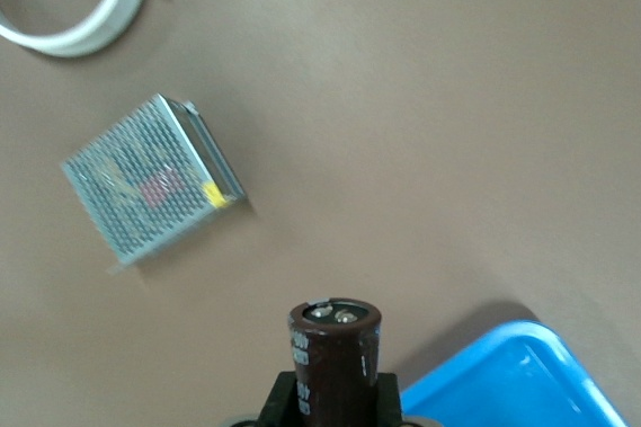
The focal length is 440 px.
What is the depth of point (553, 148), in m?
0.355
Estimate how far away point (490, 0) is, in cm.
34.7
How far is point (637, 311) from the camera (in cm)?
36.4
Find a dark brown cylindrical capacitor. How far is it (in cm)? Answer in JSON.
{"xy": [334, 412], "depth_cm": 13.4}
